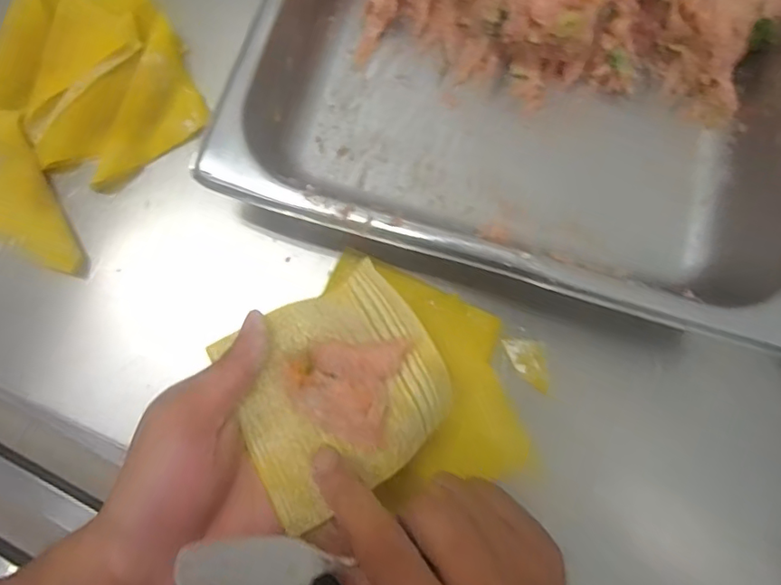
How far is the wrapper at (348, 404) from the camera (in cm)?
25.9
